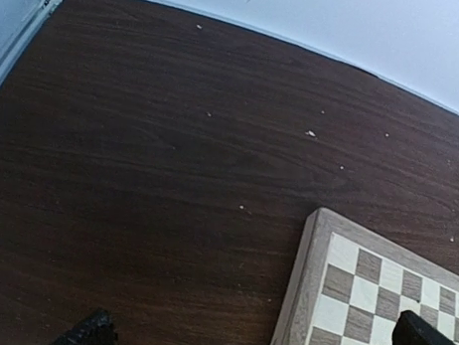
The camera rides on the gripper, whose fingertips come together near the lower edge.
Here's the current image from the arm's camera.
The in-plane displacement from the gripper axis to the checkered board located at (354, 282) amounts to 9.2 cm right and 13.3 cm down.
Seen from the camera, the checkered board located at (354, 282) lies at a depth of 28.5 cm.
